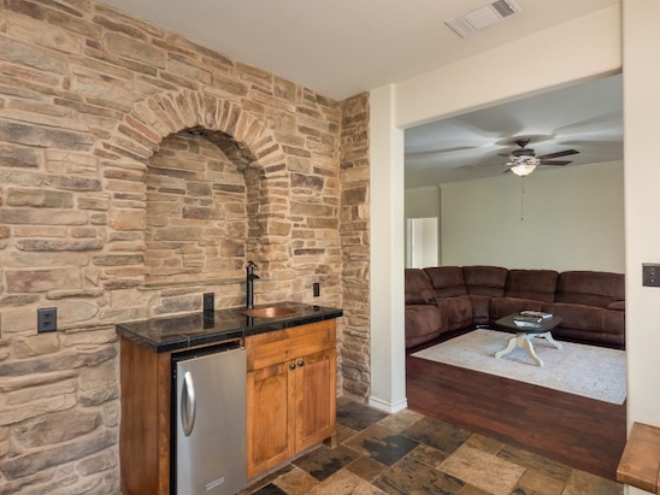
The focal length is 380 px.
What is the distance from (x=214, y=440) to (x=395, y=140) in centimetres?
251

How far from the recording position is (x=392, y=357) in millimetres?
3120

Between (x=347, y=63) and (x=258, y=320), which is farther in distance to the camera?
(x=347, y=63)

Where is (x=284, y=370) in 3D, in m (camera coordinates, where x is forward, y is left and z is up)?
(2.29, 0.27, -0.74)

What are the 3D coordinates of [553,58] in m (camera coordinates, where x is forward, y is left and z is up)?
(2.33, -1.35, 1.15)

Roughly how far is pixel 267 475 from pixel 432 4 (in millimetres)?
2855

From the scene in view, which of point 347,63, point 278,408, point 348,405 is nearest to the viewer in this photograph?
point 278,408

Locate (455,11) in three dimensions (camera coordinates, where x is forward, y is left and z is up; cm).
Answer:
(215, -70, 133)

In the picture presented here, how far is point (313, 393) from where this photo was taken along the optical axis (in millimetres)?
2468

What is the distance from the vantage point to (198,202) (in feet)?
9.12

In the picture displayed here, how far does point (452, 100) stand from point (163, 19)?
6.46ft

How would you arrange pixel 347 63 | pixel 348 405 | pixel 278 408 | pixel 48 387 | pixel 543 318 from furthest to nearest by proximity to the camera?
1. pixel 543 318
2. pixel 348 405
3. pixel 347 63
4. pixel 278 408
5. pixel 48 387

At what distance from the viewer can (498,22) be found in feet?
7.40

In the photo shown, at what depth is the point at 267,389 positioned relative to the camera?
2.21 meters

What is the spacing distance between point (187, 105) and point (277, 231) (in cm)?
109

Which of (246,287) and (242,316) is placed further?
(246,287)

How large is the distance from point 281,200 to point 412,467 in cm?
204

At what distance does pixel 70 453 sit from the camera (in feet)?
6.43

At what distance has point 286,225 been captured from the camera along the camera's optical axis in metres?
3.04

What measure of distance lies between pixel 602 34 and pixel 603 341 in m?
4.49

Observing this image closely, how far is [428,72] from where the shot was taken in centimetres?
291

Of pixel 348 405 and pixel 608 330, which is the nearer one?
pixel 348 405

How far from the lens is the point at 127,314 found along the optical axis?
2.17 metres
